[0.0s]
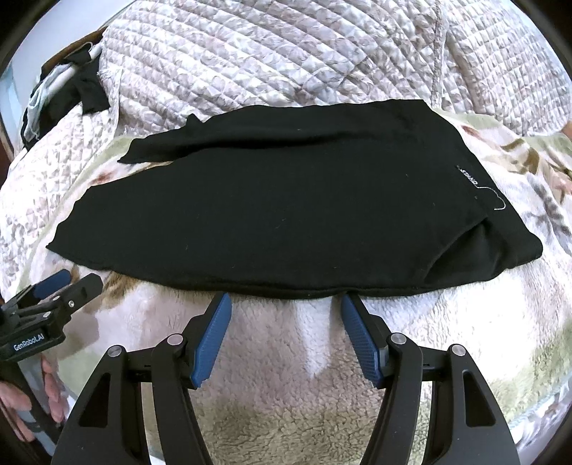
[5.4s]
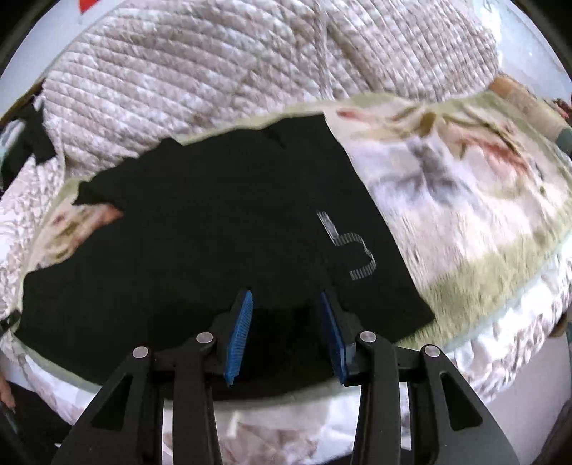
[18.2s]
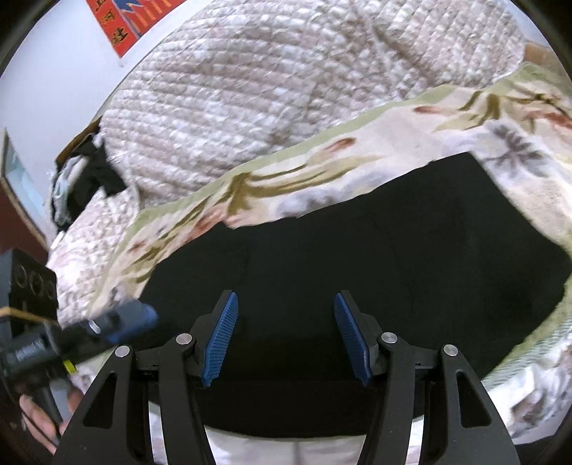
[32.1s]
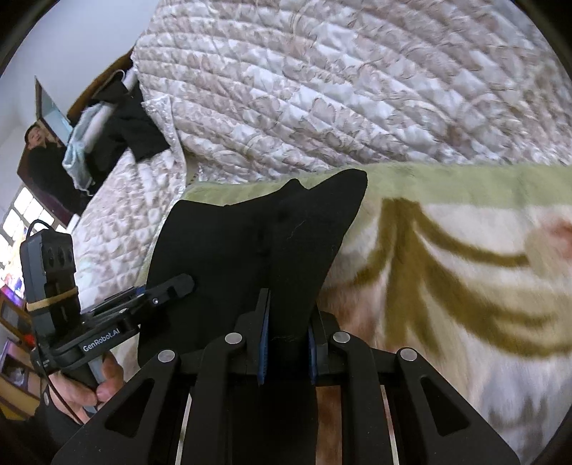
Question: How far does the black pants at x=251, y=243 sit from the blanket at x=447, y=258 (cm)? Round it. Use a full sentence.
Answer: Between the blanket at x=447, y=258 and the black pants at x=251, y=243, the distance is 16 cm.

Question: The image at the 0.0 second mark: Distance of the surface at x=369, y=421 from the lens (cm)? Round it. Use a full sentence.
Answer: Looking through the camera, the surface at x=369, y=421 is about 7 cm away.

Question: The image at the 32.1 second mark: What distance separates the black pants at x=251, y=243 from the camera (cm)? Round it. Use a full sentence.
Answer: Relative to the camera, the black pants at x=251, y=243 sit at a depth of 16 cm.

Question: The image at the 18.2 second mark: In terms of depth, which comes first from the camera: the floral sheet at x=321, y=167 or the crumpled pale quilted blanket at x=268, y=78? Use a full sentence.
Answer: In the comparison between the floral sheet at x=321, y=167 and the crumpled pale quilted blanket at x=268, y=78, the closer to the camera is the floral sheet.

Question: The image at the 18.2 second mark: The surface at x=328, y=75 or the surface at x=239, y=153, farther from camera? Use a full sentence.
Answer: Of the surface at x=328, y=75 and the surface at x=239, y=153, the one with the larger depth is the surface at x=239, y=153.

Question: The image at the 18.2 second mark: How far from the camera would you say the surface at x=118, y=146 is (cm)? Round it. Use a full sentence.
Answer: The camera is separated from the surface at x=118, y=146 by 50 cm.

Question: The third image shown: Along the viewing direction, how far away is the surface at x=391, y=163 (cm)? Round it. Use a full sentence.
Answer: From the lens, the surface at x=391, y=163 is about 23 cm away.

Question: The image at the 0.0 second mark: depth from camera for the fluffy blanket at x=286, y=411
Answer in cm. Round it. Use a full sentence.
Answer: In camera coordinates, the fluffy blanket at x=286, y=411 has a depth of 8 cm.

